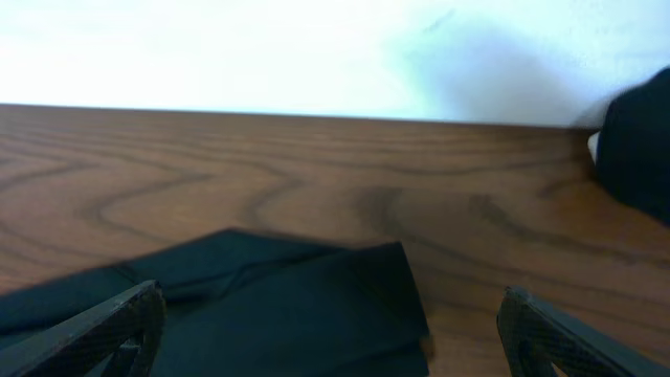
Question: Give me the side offset to the black fabric at (287, 308), measured from the fingertips. No need to be exact. Answer in a sentence.
Answer: To be in line with the black fabric at (287, 308), the fingertips should slide 29mm left.

Question: In gripper-forward terms, how far away is the black fabric at (287, 308) from the tips? No need to be exact. Answer in a sentence.
Answer: Counting only the direction the gripper points, the black fabric at (287, 308) is ahead of the jaw tips by 94mm.

